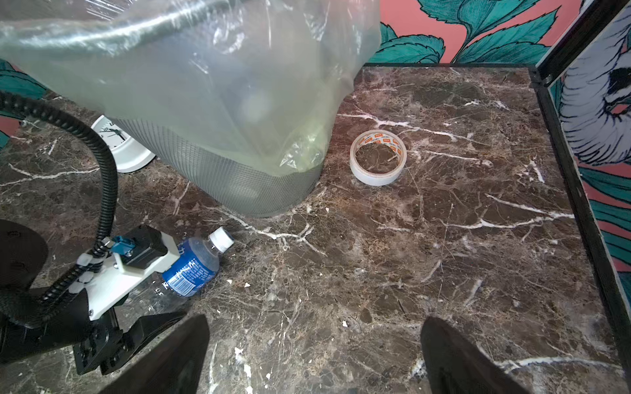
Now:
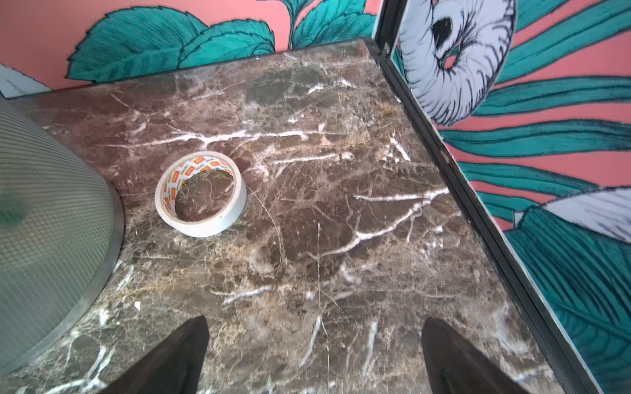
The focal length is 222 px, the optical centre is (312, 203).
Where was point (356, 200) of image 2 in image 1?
[486, 197]
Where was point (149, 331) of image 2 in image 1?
[332, 225]
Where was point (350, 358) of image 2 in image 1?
[456, 292]
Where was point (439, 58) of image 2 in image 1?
[608, 102]
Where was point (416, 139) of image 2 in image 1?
[555, 167]
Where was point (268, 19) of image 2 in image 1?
[446, 37]
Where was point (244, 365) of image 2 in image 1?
[386, 266]
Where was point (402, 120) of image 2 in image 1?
[546, 148]
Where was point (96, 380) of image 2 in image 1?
[303, 238]
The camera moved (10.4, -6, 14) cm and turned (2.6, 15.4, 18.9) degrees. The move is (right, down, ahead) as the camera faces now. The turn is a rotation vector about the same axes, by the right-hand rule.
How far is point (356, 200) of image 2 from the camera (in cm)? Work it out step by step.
In image 1: (486, 197)
Lens distortion: small
Corrected for the turn = (486, 197) rotated by (-2.6, -15.4, -18.9) degrees = (397, 168)
Parallax in x = 397 - 356 = 41 px
Pixels from centre = 397 - 312 = 85 px
Depth = (focal length * move right - pixels from centre * move ahead) / parallax = (222 * 10.4 - 85 * 14) / 41 = (2308.8 - 1190) / 41 = 1118.8 / 41 = 27.3 cm
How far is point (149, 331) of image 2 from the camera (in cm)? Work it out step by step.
In image 1: (332, 225)
Lens distortion: small, but non-square pixels can throw off triangulation
Estimated depth ≈ 20.7 cm
